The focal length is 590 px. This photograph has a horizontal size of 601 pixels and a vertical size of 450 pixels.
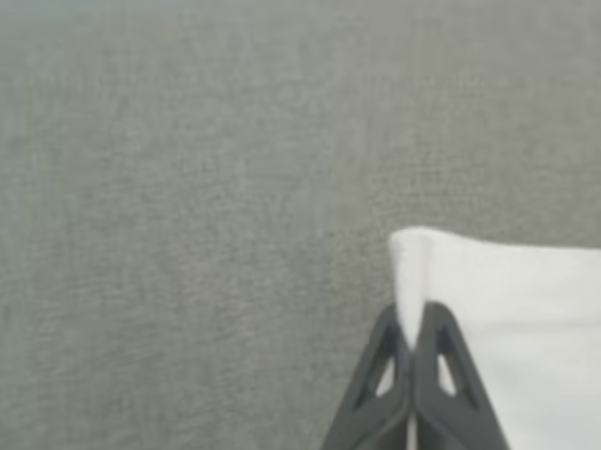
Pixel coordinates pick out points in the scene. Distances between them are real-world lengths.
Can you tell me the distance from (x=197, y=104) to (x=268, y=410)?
0.376ft

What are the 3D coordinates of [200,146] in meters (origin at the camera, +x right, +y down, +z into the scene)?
(-0.033, -0.027, 0.213)

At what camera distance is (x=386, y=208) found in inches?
7.67

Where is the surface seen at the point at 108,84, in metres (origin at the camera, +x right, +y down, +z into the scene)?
(-0.068, -0.051, 0.231)

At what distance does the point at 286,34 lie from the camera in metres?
0.245

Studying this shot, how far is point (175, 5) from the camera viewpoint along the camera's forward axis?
25.5cm

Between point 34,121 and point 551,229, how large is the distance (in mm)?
181

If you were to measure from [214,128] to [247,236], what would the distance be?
0.047 metres

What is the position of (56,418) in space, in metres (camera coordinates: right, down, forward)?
(-0.065, 0.052, 0.168)

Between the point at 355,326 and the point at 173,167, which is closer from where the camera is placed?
the point at 355,326

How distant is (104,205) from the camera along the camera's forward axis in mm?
201

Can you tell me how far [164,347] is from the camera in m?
0.176

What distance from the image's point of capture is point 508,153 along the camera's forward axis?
0.671 feet

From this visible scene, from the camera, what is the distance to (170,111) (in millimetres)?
223

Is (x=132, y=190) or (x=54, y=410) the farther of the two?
(x=132, y=190)

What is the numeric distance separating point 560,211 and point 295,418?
110 millimetres

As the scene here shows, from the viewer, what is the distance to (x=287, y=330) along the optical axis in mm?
176

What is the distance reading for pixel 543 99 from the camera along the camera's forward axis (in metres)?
0.218

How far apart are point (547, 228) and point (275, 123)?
10.2 cm

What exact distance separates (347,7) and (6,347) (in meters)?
0.178
